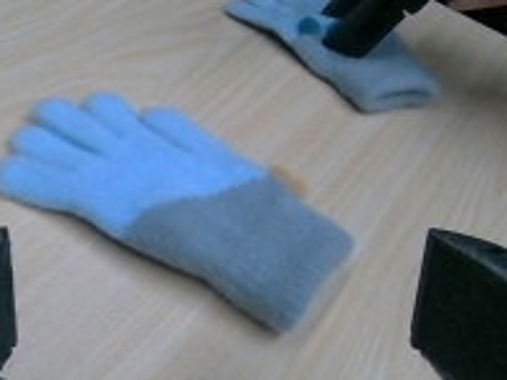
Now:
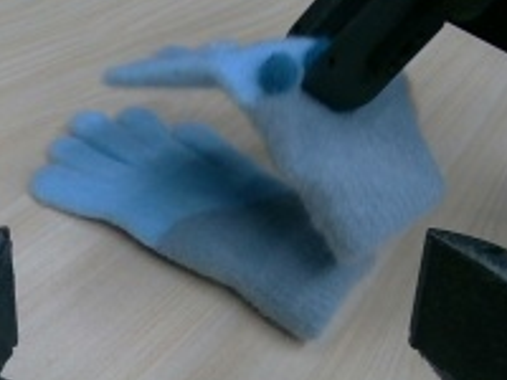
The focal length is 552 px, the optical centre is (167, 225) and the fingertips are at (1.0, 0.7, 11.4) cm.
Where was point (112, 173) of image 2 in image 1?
[77, 162]
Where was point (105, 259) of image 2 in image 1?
[69, 253]
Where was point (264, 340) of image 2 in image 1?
[238, 333]
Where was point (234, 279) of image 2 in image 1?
[205, 271]
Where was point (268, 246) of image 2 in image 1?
[240, 235]
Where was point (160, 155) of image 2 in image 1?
[129, 142]
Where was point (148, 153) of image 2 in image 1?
[115, 140]
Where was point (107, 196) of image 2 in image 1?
[72, 186]
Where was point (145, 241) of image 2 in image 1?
[112, 233]
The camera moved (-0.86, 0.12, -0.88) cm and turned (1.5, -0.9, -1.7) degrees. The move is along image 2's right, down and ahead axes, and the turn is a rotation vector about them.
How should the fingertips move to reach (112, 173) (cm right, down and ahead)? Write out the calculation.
Same point in image 1: (77, 162)
Lens distortion: small
Without the rotation = (77, 162) rotated by (-1.5, 0.9, 1.7) degrees = (88, 174)
Shift in x = 88 - 112 = -24 px
Pixels from centre = 88 - 167 = -79 px
Depth = (focal length * move right - pixels from centre * move ahead) / shift = (552 * (-0.86) - (-79) * (-0.88)) / (-24) = (-474.72 - 69.52) / (-24) = -544.24 / (-24) = 22.7 cm
Right of the camera = (x - centre x) * depth / focal length = (112 - 167) * 22.7 / 552 = -2.3 cm
Down from the camera = (y - centre y) * depth / focal length = (173 - 225) * 22.7 / 552 = -2.1 cm
Offset = (right, down, depth) - fingertips = (-2.3, -2.1, 22.7) - (1.0, 0.7, 11.4) = (-3.3, -2.8, 11.3) cm
Is that point where the fingertips would close? no
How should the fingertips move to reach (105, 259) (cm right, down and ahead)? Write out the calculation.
Same point in image 1: (69, 253)
Lens distortion: small
Without the rotation = (69, 253) rotated by (-1.5, 0.9, 1.7) degrees = (77, 265)
Shift in x = 77 - 105 = -28 px
Pixels from centre = 77 - 167 = -90 px
Depth = (focal length * move right - pixels from centre * move ahead) / shift = (552 * (-0.86) - (-90) * (-0.88)) / (-28) = (-474.72 - 79.2) / (-28) = -553.92 / (-28) = 19.8 cm
Right of the camera = (x - centre x) * depth / focal length = (105 - 167) * 19.8 / 552 = -2.2 cm
Down from the camera = (y - centre y) * depth / focal length = (259 - 225) * 19.8 / 552 = 1.2 cm
Offset = (right, down, depth) - fingertips = (-2.2, 1.2, 19.8) - (1.0, 0.7, 11.4) = (-3.2, 0.5, 8.4) cm
Is that point where the fingertips would close? no
